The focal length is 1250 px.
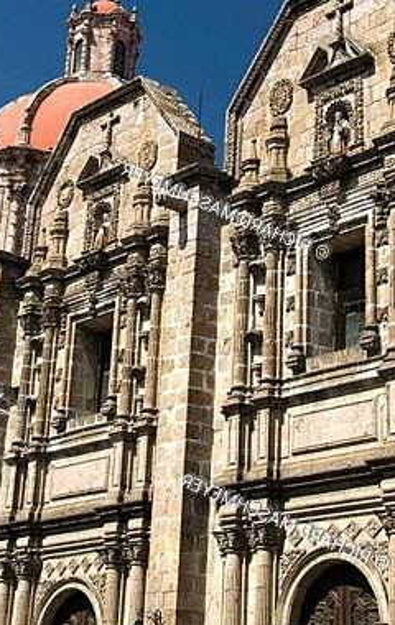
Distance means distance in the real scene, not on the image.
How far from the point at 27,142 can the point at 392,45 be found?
25620mm

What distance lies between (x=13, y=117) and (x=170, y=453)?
26.7 meters

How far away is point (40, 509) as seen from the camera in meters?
22.3

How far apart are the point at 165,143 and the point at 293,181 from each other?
3.81 meters

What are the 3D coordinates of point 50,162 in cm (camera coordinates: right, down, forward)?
(-297, -304, 2508)

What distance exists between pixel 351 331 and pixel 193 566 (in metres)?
4.09

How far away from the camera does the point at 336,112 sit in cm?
1869

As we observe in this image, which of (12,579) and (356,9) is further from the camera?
(12,579)

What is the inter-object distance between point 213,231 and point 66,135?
631 cm

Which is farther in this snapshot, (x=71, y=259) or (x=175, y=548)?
(x=71, y=259)

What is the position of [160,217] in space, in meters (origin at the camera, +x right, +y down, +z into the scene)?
(-0.63, -1.62, 21.31)

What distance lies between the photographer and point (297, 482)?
56.5 feet

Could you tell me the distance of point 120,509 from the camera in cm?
1989

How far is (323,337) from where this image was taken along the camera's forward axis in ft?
59.0

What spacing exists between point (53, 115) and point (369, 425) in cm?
2811

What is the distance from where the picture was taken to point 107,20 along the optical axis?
155 feet

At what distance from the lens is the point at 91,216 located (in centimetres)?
2342

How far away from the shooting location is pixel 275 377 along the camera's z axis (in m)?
18.0

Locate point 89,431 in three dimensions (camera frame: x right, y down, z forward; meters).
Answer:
(-1.84, 2.04, 21.52)

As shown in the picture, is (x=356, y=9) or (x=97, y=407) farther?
(x=97, y=407)

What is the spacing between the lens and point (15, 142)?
139 feet
